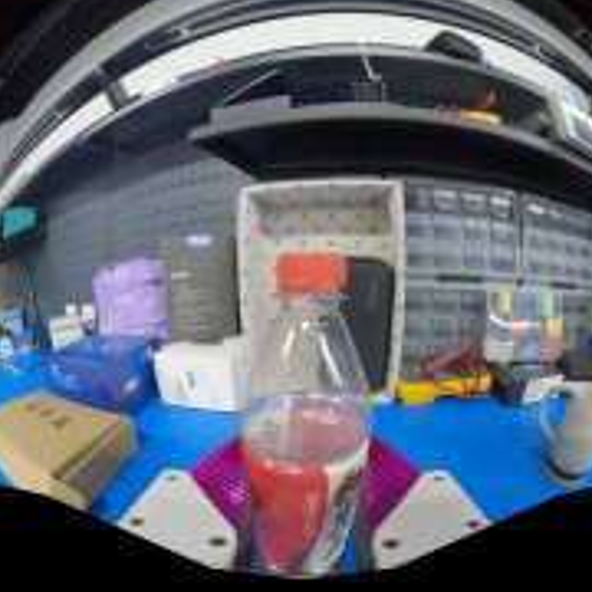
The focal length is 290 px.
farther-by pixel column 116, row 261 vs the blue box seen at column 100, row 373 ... 45 centimeters
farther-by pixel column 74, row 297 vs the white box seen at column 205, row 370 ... 46 centimeters
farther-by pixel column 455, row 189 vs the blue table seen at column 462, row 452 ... 16 centimeters
